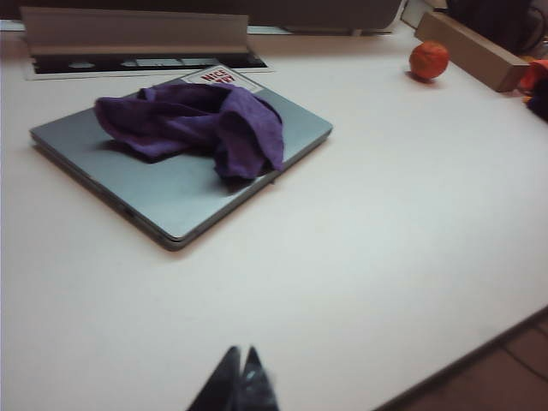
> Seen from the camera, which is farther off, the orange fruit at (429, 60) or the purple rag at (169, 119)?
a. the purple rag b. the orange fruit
b. the orange fruit
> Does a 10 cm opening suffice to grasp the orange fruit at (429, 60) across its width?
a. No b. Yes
b. Yes
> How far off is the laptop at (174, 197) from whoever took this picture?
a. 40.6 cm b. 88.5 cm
a. 40.6 cm
